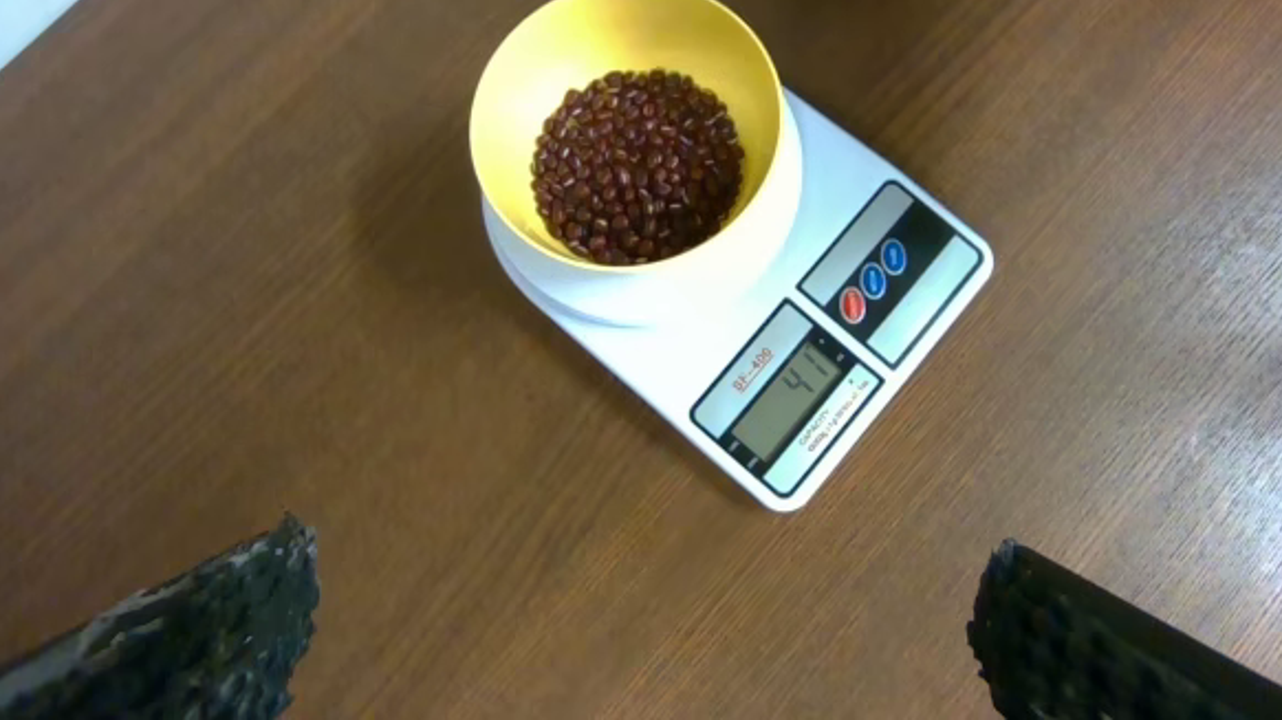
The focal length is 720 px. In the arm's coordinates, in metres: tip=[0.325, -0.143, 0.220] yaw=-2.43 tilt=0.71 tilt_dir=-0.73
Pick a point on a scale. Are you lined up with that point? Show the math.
Scale: pixel (772, 375)
Spot straight below the gripper: (710, 528)
Gap right in the picture ≈ 0.028 m
Gap up in the picture ≈ 0.064 m
Picture right, in the arm's axes = (cos(yaw), sin(yaw)) = (cos(-2.43), sin(-2.43)) = (-0.757, -0.653)
Picture up, in the arm's axes = (-sin(yaw), cos(yaw)) = (0.653, -0.757)
Move = gap right · picture right + gap up · picture up = 0.028 · (-0.757, -0.653) + 0.064 · (0.653, -0.757) = (0.021, -0.067) m
Target = tip + move = (0.325, -0.143) + (0.021, -0.067) = (0.346, -0.210) m
Distance to move = √(0.021² + (-0.067)²) = 0.070 m
Lined up (within 0.02 m)? 0.070 ≥ 0.02, so no
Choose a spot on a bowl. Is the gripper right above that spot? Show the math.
Bowl: pixel (624, 25)
Spot straight below the gripper: (710, 528)
Gap right in the picture ≈ -0.032 m
Gap up in the picture ≈ 0.203 m
Picture right, in the arm's axes = (cos(yaw), sin(yaw)) = (cos(-2.43), sin(-2.43)) = (-0.757, -0.653)
Picture up, in the arm's axes = (-sin(yaw), cos(yaw)) = (0.653, -0.757)
Move = gap right · picture right + gap up · picture up = -0.032 · (-0.757, -0.653) + 0.203 · (0.653, -0.757) = (0.157, -0.133) m
Target = tip + move = (0.325, -0.143) + (0.157, -0.133) = (0.482, -0.276) m
Distance to move = √(0.157² + (-0.133)²) = 0.206 m
Lined up (within 0.02 m)? 0.206 ≥ 0.02, so no
